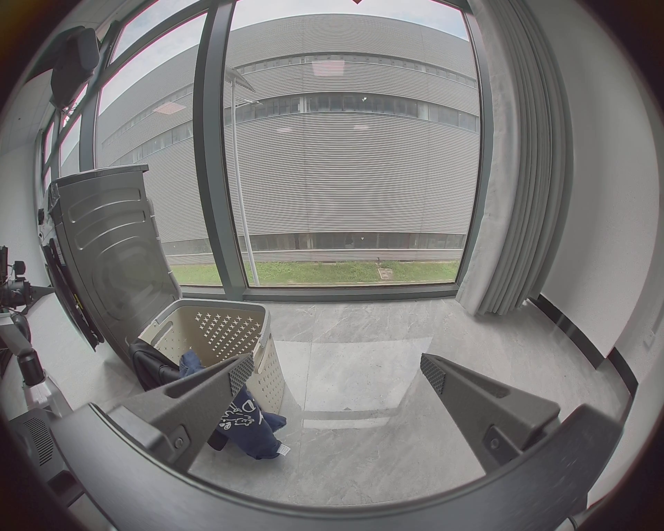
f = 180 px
The beige laundry basket at pixel 208,328 is how far from the navy printed garment at pixel 245,415, in meters? Round it. Reply in plain English. A string stretched from the navy printed garment at pixel 245,415 to the beige laundry basket at pixel 208,328 would measure 0.38 metres.
What is the distance between the camera and the spot at 247,131, in meters? Round it. Reply in plain English. Looking through the camera, the spot at 247,131 is about 0.73 metres away.
Compare the depth of the navy printed garment at pixel 245,415 and the beige laundry basket at pixel 208,328. Which is farther? Reply in plain English. Depth comparison of the navy printed garment at pixel 245,415 and the beige laundry basket at pixel 208,328: the farther is the beige laundry basket.
distance camera the spot at 226,313
Report lengths in meters. Round it. Reply in plain English. The depth of the spot at 226,313 is 0.51 metres.
For this image, determine the depth of the spot at 300,233. Report lengths in meters. Round it. Reply in plain English. From the lens, the spot at 300,233 is about 0.98 metres away.
what is distance between the spot at 177,263 and the spot at 457,223
Report lengths in meters. Round it. Reply in plain English. The direct distance between the spot at 177,263 and the spot at 457,223 works out to 1.87 metres.
If I'm looking through this camera, how far away is the spot at 254,296, in meters? Round it. Reply in plain English. The spot at 254,296 appears at a camera distance of 1.06 metres.
Give me the range from the camera to the spot at 276,248. Report lengths in meters. Round it. Reply in plain English. The distance between the lens and the spot at 276,248 is 1.02 metres.
